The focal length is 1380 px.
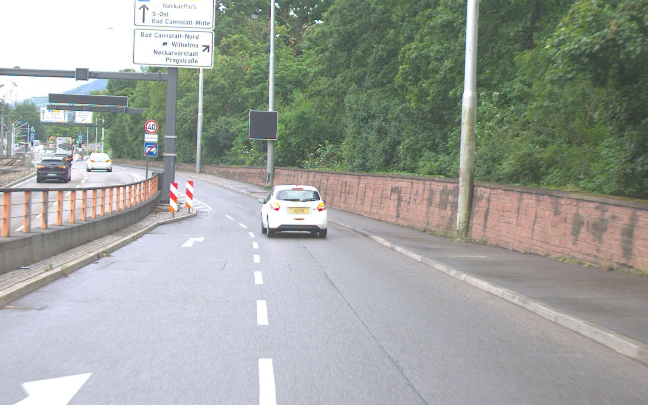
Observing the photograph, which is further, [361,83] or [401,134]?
[361,83]

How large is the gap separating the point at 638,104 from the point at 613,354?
13.0 metres

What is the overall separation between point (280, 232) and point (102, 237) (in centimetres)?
758

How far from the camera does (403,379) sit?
1108cm

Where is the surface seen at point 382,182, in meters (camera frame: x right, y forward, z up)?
(2.15, 50.84, 0.75)

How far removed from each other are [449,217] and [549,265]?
1490 centimetres

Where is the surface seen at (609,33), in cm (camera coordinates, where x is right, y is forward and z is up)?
(468, 2258, 275)

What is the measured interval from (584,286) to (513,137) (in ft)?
60.1

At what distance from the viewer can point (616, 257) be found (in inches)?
929

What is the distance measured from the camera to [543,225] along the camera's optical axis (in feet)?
95.8

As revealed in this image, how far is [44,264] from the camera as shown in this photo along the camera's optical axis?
73.4 feet

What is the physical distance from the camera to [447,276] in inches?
921

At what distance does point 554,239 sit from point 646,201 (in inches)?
188

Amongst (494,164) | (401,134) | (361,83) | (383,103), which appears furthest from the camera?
(361,83)

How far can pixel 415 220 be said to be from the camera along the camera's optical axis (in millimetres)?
44589

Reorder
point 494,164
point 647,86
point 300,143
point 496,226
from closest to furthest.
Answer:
point 647,86 → point 496,226 → point 494,164 → point 300,143

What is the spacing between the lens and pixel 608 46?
22.1 m

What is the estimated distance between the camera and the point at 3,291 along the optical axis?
17.0m

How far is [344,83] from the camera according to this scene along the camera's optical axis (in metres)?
74.5

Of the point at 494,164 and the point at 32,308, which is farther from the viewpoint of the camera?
the point at 494,164

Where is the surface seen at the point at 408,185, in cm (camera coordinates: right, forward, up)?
(284, 4652, 56)

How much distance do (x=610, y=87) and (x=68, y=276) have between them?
11362 millimetres
